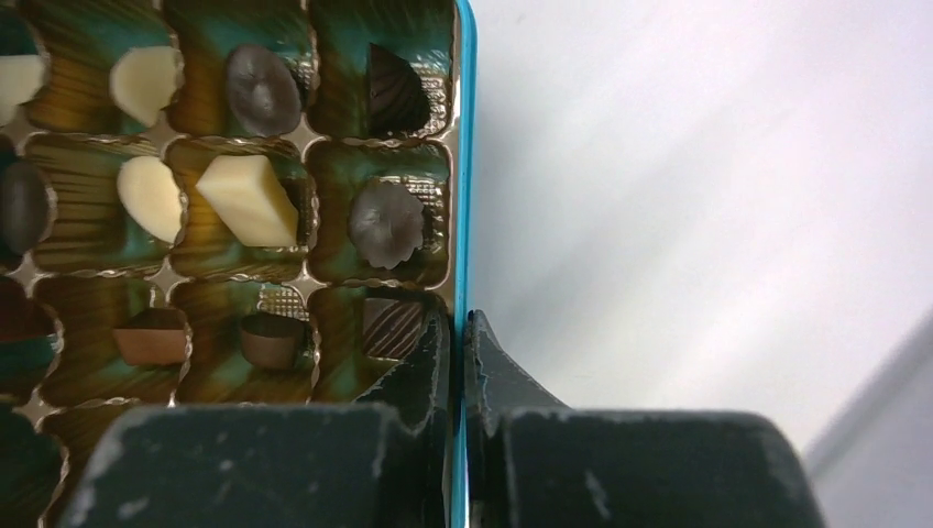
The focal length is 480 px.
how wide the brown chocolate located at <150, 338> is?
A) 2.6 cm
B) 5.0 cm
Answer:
A)
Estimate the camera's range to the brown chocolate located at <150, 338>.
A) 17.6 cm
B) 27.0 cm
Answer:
A)
